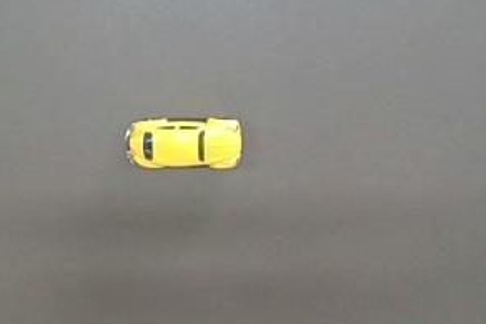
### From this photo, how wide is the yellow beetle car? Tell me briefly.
I'd say 46 mm.

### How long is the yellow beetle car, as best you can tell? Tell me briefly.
close to 109 mm

